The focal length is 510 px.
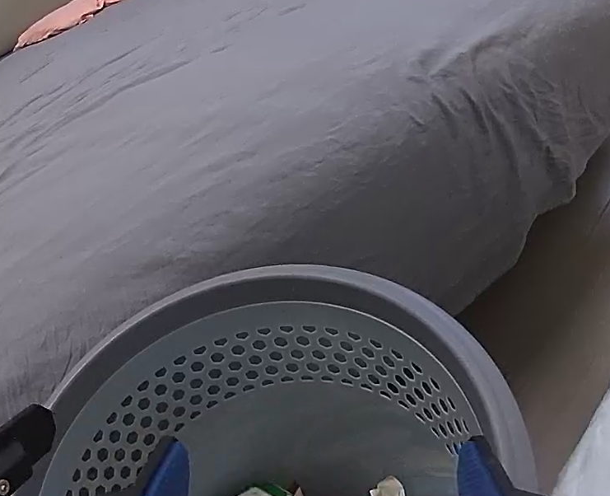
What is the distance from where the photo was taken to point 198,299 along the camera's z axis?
294 mm

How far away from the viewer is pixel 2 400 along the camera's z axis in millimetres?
278

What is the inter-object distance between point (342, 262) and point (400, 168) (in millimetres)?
98

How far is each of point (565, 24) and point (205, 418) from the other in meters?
0.641

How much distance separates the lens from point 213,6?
0.953m

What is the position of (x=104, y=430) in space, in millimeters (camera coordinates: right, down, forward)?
(-127, 110, 285)

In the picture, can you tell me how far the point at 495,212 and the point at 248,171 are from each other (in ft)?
0.987

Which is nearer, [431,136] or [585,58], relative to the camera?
[431,136]

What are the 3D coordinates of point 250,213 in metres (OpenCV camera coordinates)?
(-0.039, -0.025, 0.366)

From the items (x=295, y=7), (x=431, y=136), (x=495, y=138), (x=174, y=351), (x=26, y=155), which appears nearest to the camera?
(x=174, y=351)

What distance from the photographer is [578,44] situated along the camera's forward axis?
0.591m

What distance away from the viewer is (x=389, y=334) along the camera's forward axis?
0.852 feet

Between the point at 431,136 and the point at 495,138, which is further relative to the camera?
the point at 495,138

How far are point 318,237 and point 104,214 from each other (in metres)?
0.169

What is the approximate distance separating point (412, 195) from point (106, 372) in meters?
0.294

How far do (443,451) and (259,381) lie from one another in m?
0.132

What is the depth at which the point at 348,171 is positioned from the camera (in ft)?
1.312

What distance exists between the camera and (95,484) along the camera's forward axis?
0.895ft

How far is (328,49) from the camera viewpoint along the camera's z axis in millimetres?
531

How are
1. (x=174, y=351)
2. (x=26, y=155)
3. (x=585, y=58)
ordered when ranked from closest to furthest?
(x=174, y=351)
(x=26, y=155)
(x=585, y=58)

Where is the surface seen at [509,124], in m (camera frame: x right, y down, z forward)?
(0.220, -0.142, 0.513)

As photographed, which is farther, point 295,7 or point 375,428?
point 295,7

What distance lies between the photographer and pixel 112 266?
0.336 metres
